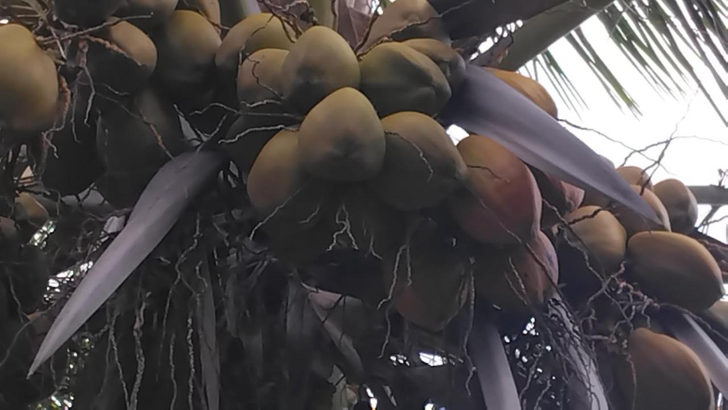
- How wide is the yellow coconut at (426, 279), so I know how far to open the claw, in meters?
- 0.16 meters.
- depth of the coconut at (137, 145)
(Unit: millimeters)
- 2692 millimeters.
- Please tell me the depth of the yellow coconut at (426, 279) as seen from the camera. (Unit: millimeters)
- 2623 millimeters.
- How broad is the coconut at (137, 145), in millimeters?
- 161 millimeters.
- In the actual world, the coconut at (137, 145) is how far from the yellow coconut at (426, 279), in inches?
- 26 inches.
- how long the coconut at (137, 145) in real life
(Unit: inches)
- 9 inches.
